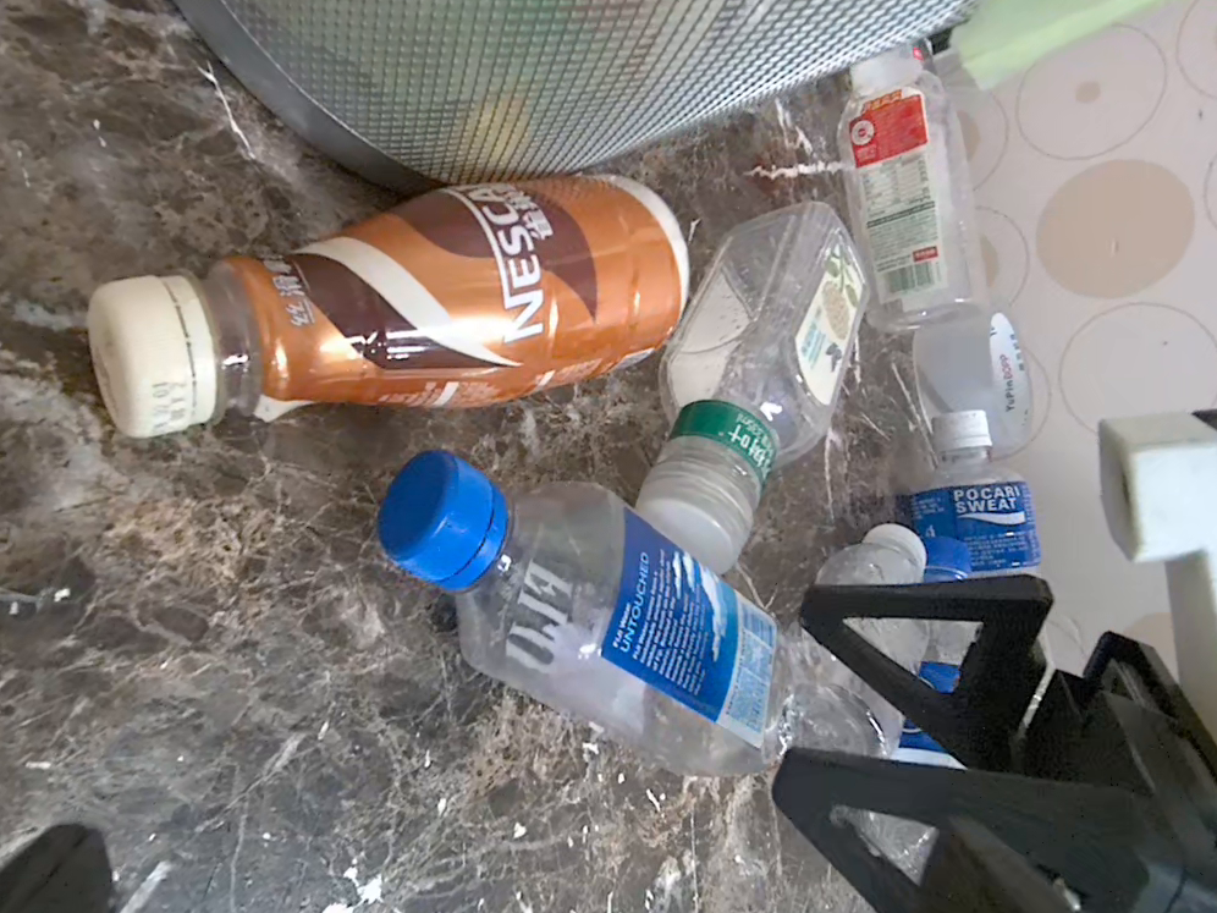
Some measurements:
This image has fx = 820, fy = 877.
<question>Please estimate the real-world length of the brown-labelled bottle, taking its longest visible dimension. Give it in millimeters. No need to be exact.</question>
<answer>163 mm</answer>
